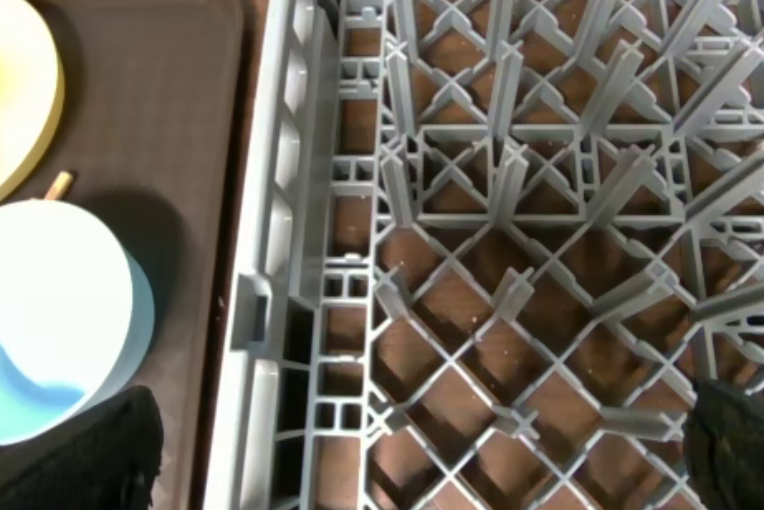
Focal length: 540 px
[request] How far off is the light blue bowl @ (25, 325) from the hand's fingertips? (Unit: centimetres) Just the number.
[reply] 30.1
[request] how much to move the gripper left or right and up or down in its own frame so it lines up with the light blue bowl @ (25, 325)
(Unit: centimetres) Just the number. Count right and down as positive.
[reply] (-22.1, 10.0)
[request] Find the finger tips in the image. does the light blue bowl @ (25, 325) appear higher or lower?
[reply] higher
